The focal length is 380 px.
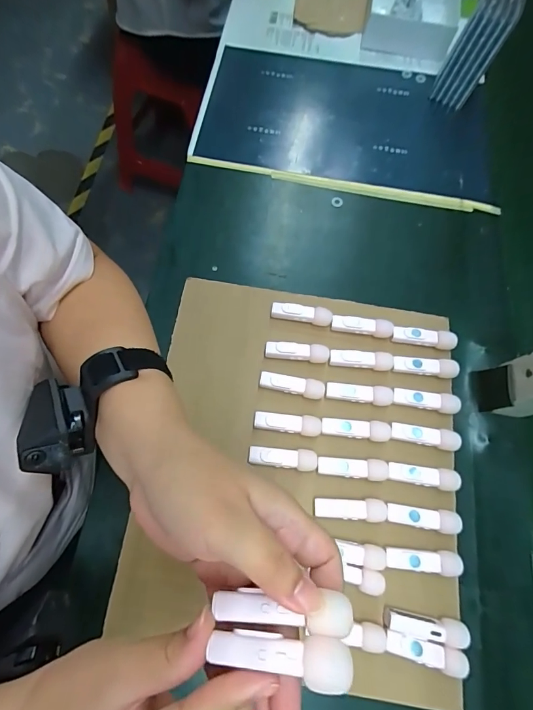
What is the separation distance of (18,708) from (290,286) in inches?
15.42

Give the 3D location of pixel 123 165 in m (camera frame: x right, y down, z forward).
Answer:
(-0.481, -0.638, 1.230)

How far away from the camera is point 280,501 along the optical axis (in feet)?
0.658

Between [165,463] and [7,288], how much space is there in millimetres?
157

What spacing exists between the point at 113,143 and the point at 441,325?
1.238 metres

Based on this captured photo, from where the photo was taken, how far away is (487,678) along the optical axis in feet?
1.126

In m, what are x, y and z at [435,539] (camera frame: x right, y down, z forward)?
(0.150, 0.165, 0.365)

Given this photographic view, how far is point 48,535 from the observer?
374 mm

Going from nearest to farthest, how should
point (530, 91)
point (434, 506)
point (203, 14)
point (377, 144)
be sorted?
point (434, 506) → point (377, 144) → point (530, 91) → point (203, 14)

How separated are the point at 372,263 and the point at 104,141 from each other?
50.94 inches

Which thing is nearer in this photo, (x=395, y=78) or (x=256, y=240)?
(x=256, y=240)

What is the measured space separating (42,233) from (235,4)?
0.580 metres

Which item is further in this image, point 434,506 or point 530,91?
point 530,91

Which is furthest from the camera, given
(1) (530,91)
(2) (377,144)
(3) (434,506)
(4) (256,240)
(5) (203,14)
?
(5) (203,14)

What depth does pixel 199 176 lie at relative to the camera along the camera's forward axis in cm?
48.5

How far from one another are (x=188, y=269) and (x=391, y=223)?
0.255 metres

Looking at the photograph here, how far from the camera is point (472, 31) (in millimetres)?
453

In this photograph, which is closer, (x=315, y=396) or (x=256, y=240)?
(x=315, y=396)

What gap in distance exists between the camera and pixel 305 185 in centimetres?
48.8

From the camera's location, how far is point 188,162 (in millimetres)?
487

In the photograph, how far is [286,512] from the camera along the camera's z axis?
0.659 feet

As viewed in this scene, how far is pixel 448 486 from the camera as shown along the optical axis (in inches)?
14.59

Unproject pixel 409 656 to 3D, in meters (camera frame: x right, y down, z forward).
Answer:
(0.113, 0.239, 0.327)
